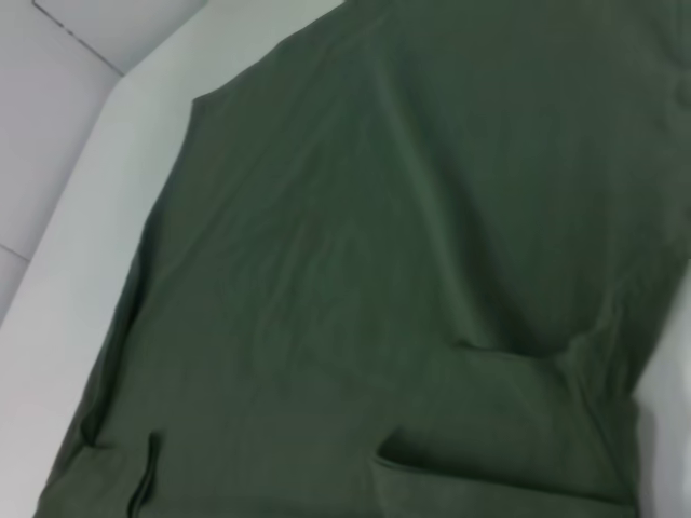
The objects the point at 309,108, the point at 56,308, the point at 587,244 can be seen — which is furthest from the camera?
the point at 56,308

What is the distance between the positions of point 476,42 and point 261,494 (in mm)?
311

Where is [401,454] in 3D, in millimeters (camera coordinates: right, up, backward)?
(22, -87, -297)

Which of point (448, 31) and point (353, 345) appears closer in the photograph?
point (353, 345)

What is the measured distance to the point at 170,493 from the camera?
1.325 feet

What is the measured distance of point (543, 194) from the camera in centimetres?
32.3

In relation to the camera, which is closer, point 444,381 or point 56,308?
point 444,381

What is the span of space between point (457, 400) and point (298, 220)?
0.221 meters

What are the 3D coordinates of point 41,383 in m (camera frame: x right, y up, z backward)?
(-0.307, -0.121, -0.655)

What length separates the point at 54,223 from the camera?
0.931m

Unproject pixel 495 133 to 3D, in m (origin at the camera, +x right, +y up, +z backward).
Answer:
(0.082, 0.073, -0.373)

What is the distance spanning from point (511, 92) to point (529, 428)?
8.15 inches

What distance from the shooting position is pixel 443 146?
40.0cm

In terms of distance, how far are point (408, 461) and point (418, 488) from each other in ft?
0.047

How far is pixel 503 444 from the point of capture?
0.262 m

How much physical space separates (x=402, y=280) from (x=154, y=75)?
750 millimetres

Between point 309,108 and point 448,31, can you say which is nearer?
point 448,31

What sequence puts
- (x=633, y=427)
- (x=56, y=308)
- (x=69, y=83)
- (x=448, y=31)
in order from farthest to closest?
(x=69, y=83) > (x=56, y=308) > (x=448, y=31) > (x=633, y=427)

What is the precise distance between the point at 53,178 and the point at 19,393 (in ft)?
1.395

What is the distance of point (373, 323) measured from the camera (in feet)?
1.175

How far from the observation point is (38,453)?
57.3 cm

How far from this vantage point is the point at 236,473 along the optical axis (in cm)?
37.1

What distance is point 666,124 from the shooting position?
0.969 feet
